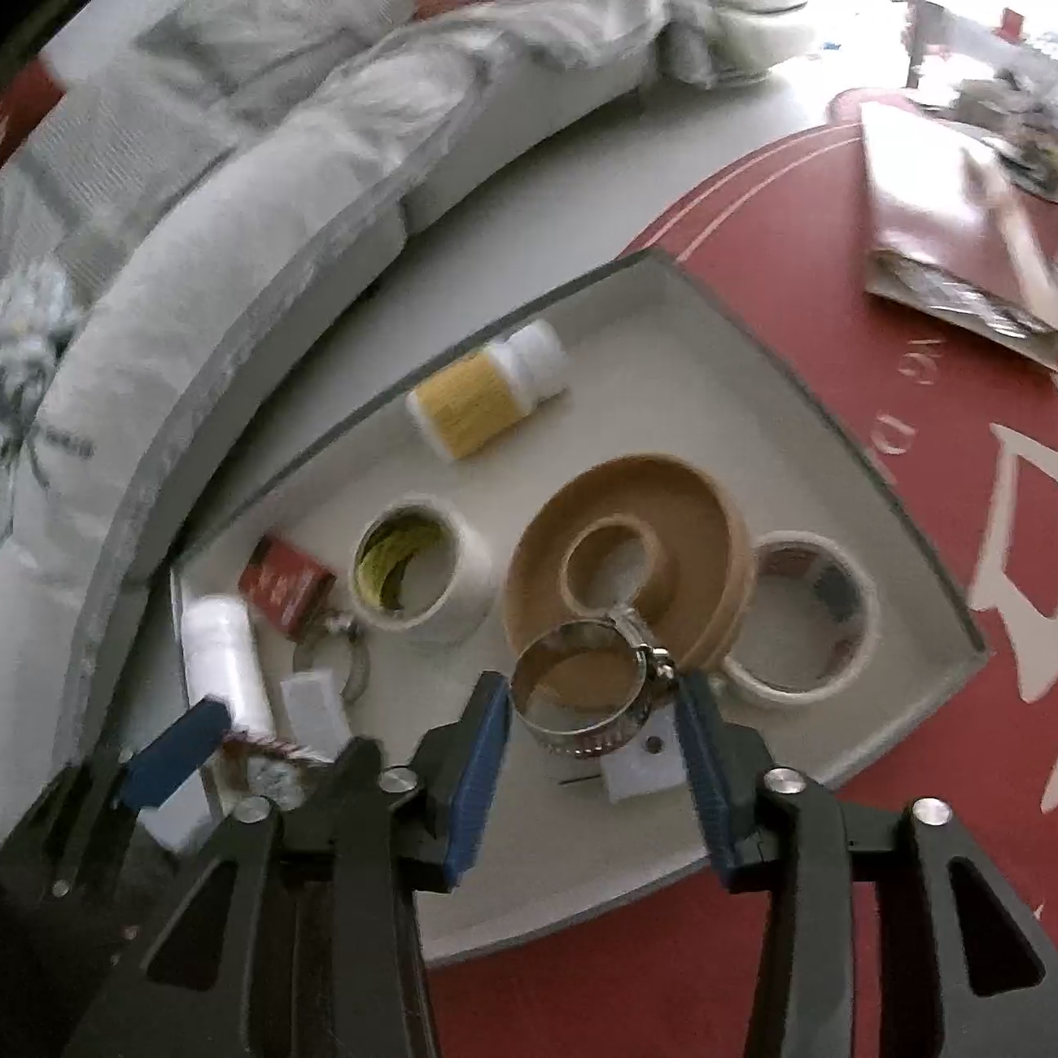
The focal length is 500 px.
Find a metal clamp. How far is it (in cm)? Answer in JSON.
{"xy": [621, 633], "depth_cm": 13.1}
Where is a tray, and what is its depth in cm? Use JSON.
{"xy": [666, 373], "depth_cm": 20.6}
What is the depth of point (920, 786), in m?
0.14
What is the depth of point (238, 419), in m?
0.64
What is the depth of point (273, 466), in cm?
82.2
